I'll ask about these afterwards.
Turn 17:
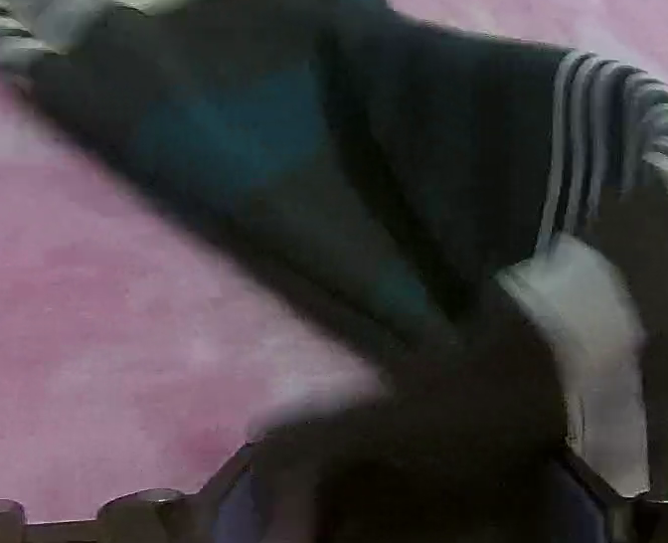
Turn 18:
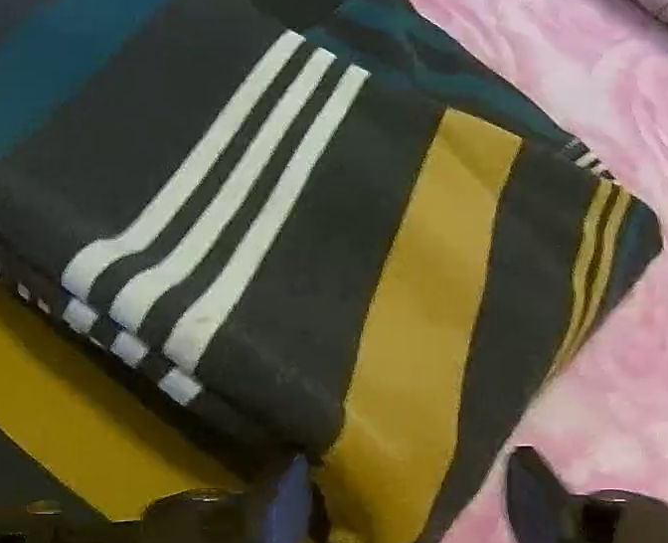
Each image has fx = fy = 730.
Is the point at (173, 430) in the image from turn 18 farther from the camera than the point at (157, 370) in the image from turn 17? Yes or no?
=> Yes
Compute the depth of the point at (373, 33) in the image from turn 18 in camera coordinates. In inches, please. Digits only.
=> 13.2
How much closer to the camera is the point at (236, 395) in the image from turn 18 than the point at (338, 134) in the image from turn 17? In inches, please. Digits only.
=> 1.1
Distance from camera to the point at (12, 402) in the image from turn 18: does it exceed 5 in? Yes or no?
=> Yes
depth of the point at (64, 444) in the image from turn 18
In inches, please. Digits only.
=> 7.4
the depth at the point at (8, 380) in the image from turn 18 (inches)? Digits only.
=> 7.5
